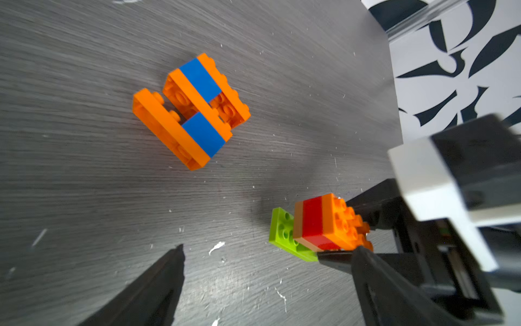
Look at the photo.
Along the approach direction, how far must the gripper still advance to reach the lime green plate at (282, 228) (cm)? Round it. Spell it out.
six centimetres
Suppose you drive the end effector forward by 4 centimetres. Would you still come up short of the orange-and-blue assembly at (192, 113)?
yes
Quick one: lateral offset from the jaws to the orange-and-blue assembly at (192, 113) (cm)? Round it. Spell it out.
left six centimetres
Q: Based on the wrist camera image, which vertical direction must the end effector shift to point directly at the orange-and-blue assembly at (192, 113)?
up
Is the lime green plate at (282, 228) located at the right of the gripper, in this picture?
yes
